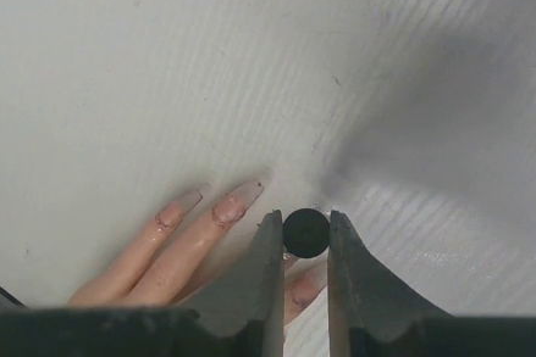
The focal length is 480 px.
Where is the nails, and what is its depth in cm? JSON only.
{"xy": [243, 194], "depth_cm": 18.8}
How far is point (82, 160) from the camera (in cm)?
22.3
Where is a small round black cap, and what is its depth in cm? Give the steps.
Position in the image: (305, 235)
Endpoints: (305, 208), (305, 258)
Size in pixels = 258 - 208 = 50 px
Physical size ~ 1.4 cm
Distance = focal length * physical size / size in pixels = 480 * 1.4 / 50 = 13.4 cm
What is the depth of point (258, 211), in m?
0.197
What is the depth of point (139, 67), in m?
0.193
